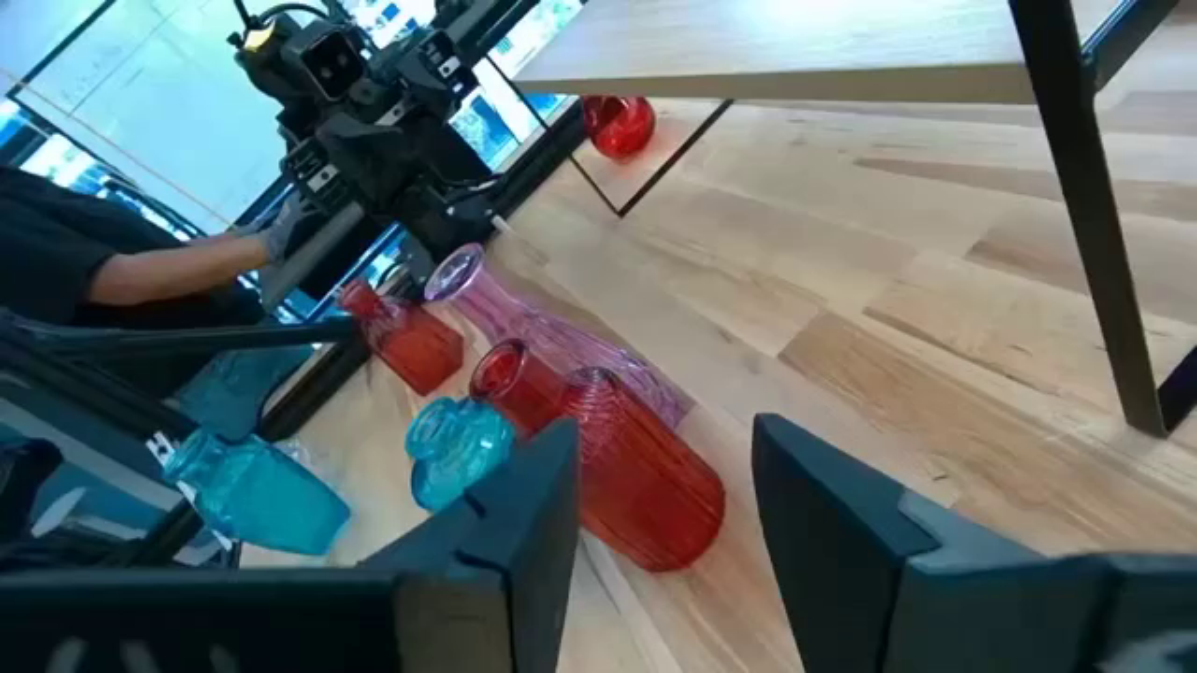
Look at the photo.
Longest visible extent of the small blue vase seen at (264, 501)? A rough figure will do. Use a full sentence. -> Physically, the small blue vase seen at (264, 501) is about 135 millimetres in length.
The pink vase seen at (462, 286) or the small blue vase seen at (264, 501): which one is nearer the camera? Use a full sentence. -> Of the two, the pink vase seen at (462, 286) and the small blue vase seen at (264, 501), the one nearest the camera is the pink vase.
